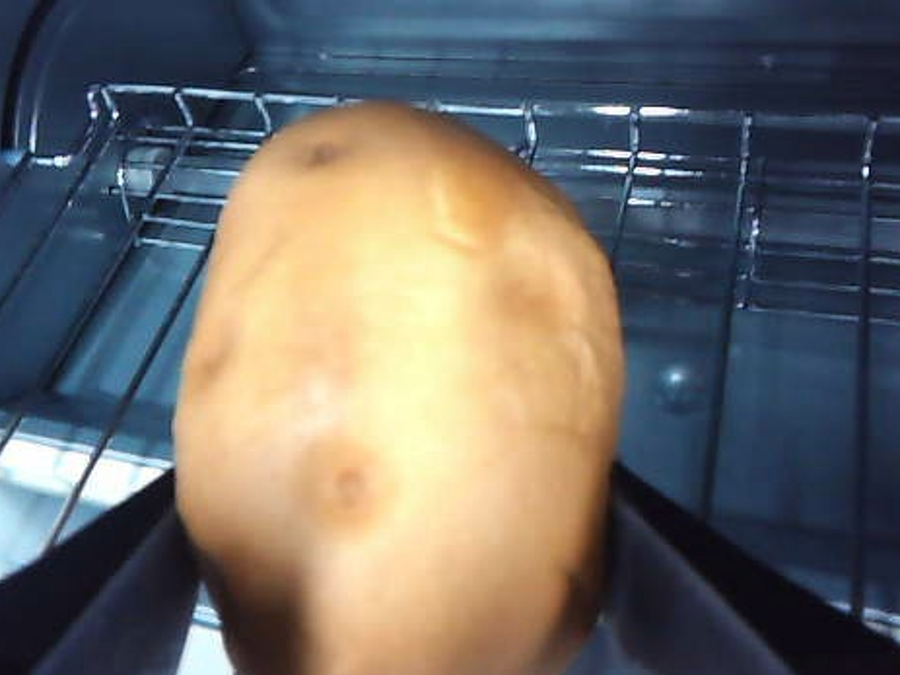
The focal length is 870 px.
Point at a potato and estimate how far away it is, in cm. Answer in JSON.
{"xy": [397, 423], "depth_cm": 8.8}
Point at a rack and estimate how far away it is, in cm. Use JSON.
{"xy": [867, 222], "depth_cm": 22.1}
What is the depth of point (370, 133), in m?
0.10
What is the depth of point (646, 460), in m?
0.21
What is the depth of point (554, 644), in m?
0.10
